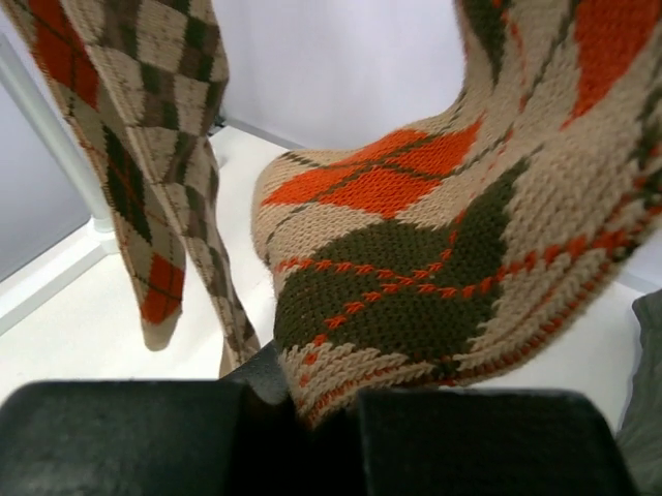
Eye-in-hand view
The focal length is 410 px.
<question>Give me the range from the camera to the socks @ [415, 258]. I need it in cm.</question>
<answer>7.2 centimetres</answer>
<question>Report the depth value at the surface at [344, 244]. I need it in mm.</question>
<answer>77 millimetres</answer>
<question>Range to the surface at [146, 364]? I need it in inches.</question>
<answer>15.9 inches</answer>
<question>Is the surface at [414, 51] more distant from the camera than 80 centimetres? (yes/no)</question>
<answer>no</answer>
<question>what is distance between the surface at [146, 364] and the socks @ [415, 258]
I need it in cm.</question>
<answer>40.4 centimetres</answer>
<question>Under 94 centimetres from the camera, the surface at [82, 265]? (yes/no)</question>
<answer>yes</answer>
